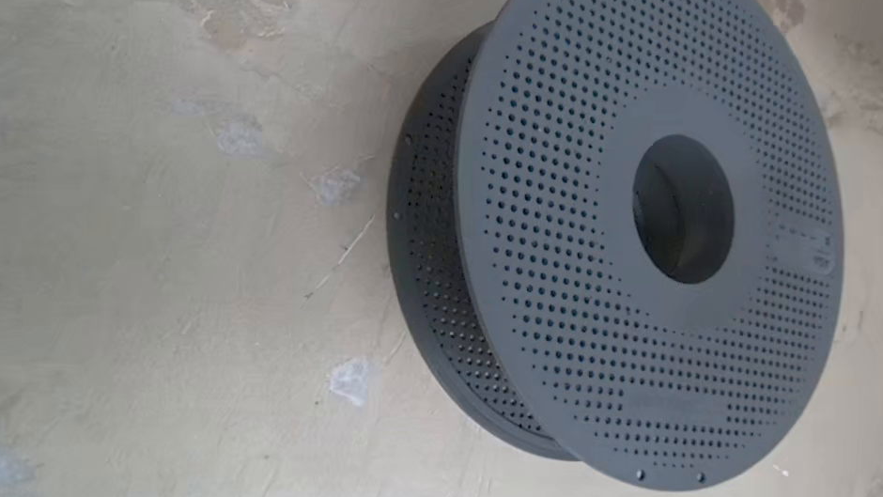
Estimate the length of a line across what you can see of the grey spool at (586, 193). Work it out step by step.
Actual span ≈ 20.6 cm
Edges: (402, 136), (841, 272)
Span in the image = √((841 − 402)² + (272 − 136)²) = 460 px
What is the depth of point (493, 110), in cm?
20.4
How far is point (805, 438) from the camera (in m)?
0.376
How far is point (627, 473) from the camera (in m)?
0.221
